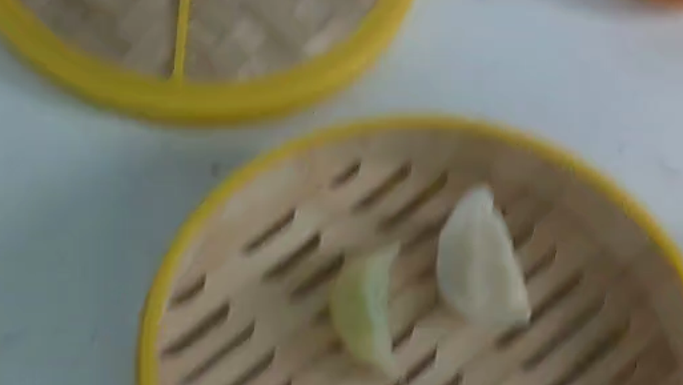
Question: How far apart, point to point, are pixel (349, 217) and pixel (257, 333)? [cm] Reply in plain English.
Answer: Looks like 6.8 centimeters.

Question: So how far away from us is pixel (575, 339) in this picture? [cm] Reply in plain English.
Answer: About 50.3 centimeters from the camera.

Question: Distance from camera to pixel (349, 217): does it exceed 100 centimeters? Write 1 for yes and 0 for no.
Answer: 0

